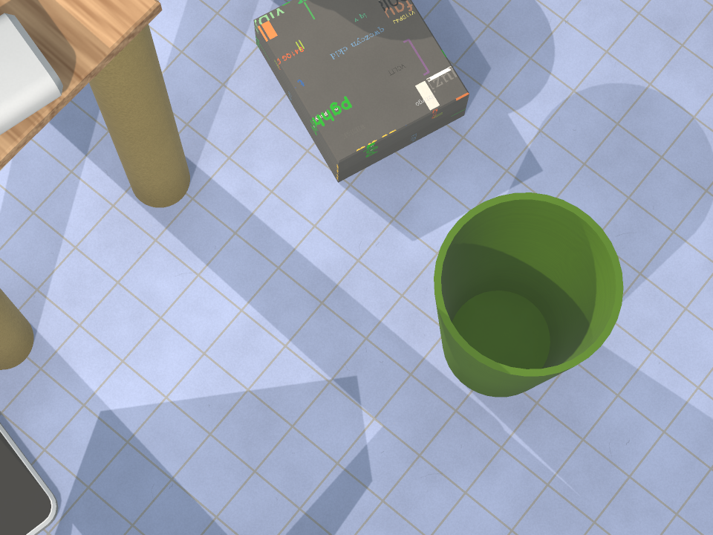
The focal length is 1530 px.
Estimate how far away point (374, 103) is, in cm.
72.9
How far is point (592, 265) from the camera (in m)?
0.648
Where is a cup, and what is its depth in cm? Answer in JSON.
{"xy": [524, 292], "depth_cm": 72.8}
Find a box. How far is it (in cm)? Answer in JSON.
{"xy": [360, 76], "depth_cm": 73.2}
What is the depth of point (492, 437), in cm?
72.0
